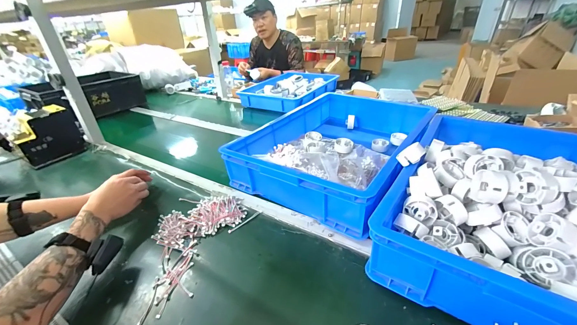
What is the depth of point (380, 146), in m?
0.841
